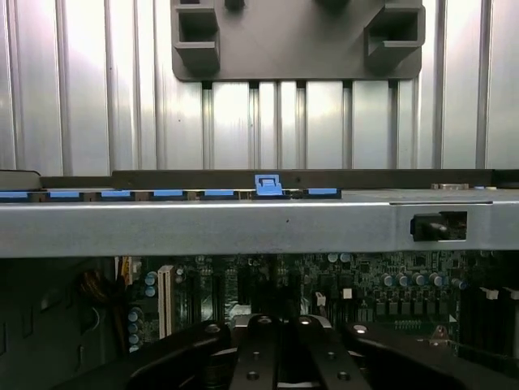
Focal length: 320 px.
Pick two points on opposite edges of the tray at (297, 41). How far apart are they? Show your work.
Actual size ≈ 18.1 cm
Edges: (172, 41), (424, 41)
Size in the image = 424 - 172 = 252 px
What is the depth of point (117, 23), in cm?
26.5
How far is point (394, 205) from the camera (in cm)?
10.6
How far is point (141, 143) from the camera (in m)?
0.269
